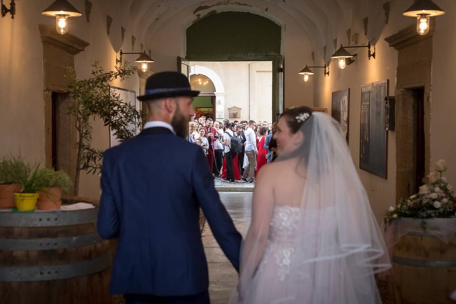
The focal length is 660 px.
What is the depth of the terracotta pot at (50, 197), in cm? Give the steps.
Endpoints: (36, 202), (61, 202)
Real size ≈ 13.3 cm
Size in the image = 61 − 36 = 25 px
Depth = focal length × real size / size in the image = 660 × 13.3 / 25 = 351.1 cm
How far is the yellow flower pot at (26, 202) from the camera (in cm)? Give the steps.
Endpoints: (14, 196), (38, 196)
Real size ≈ 12.8 cm
Size in the image = 38 − 14 = 24 px
Depth = focal length × real size / size in the image = 660 × 12.8 / 24 = 352.0 cm
